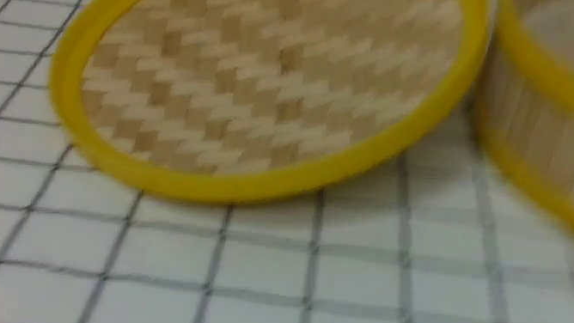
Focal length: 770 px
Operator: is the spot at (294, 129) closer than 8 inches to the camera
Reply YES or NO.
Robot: NO
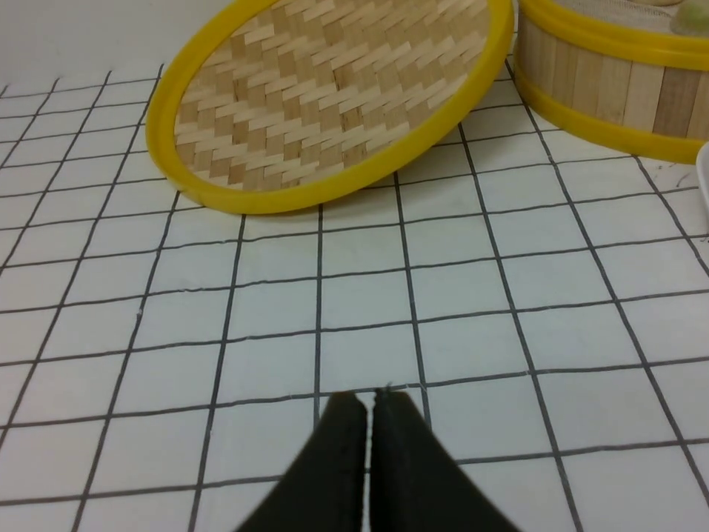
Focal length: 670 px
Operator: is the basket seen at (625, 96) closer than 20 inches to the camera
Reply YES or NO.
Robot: YES
